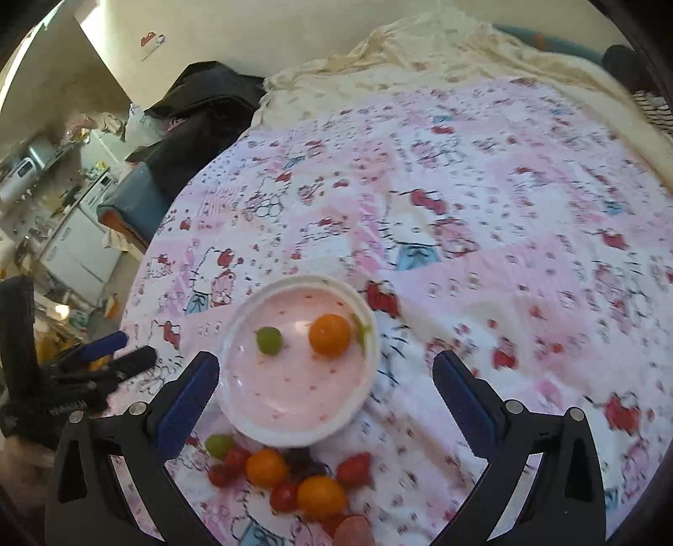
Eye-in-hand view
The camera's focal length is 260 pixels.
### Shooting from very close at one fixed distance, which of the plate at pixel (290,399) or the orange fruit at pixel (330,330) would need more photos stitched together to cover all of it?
the plate

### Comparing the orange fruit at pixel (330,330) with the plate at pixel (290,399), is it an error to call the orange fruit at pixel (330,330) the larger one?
yes

